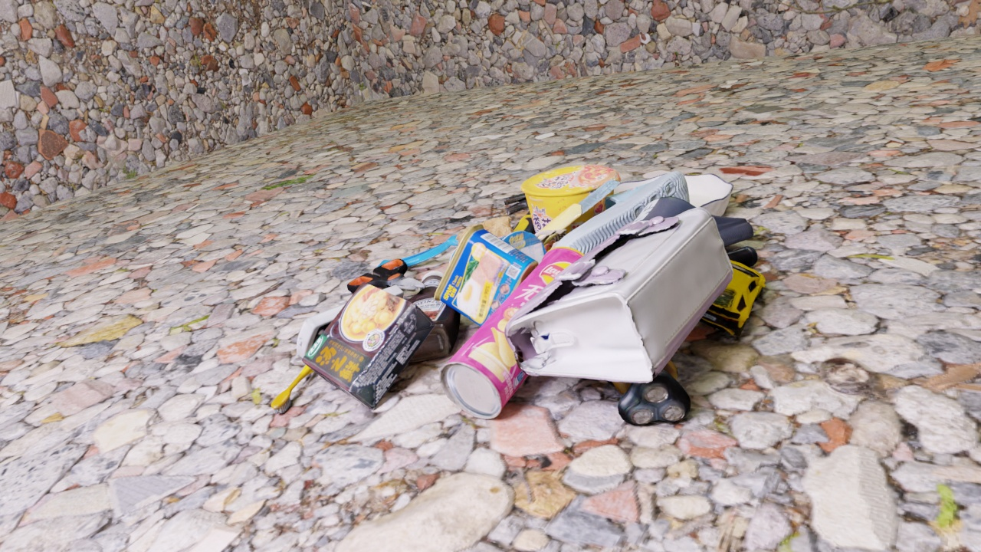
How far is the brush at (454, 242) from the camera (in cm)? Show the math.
Edges: (403, 260), (526, 219)
Physical span across the line of sight ≈ 19.5 cm
Apparent span = √((526 - 403)² + (260 - 219)²) = 130 px
Focal length ≈ 700 px
Depth = focal length × physical span / apparent span = 700 × 19.5 / 130 = 105.0 cm
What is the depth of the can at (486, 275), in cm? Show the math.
Edges: (505, 240), (460, 313)
Physical span across the line of sight ≈ 9.9 cm
Apparent span = √((505 - 460)² + (313 - 240)²) = 86 px
Depth = focal length × physical span / apparent span = 700 × 9.9 / 86 = 80.6 cm
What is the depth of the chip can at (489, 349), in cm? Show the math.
Edges: (581, 253), (459, 406)
Physical span across the line of sight ≈ 20.0 cm
Apparent span = √((581 - 459)² + (406 - 253)²) = 196 px
Depth = focal length × physical span / apparent span = 700 × 20.0 / 196 = 71.4 cm
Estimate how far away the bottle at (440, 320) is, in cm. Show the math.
Edges: (433, 271), (435, 359)
Physical span across the line of sight ≈ 11.0 cm
Apparent span = √((435 - 433)² + (359 - 271)²) = 88 px
Depth = focal length × physical span / apparent span = 700 × 11.0 / 88 = 87.5 cm
